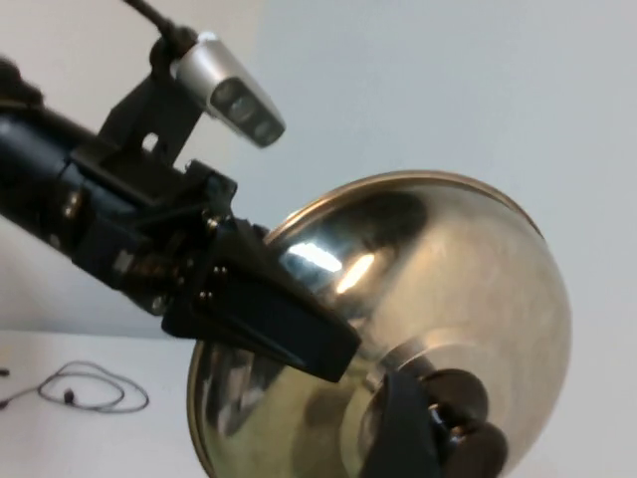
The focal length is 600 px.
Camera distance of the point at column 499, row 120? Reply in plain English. From the viewpoint of this photo, the point at column 499, row 120 is 25.8 in away.
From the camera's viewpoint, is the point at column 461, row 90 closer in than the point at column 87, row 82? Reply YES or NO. YES.
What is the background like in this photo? The background is plain and pale, mostly white or light grey.
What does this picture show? A black robot gripper is next to a shiny, round metal lid with a dark knob, in front of a pale background.
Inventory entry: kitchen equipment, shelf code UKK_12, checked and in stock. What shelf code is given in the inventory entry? UKK_12
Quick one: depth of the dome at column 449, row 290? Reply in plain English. Measured from the camera, the dome at column 449, row 290 is 10.7 in away.
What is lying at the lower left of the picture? It is a thin, dark cable lying in loose loops.
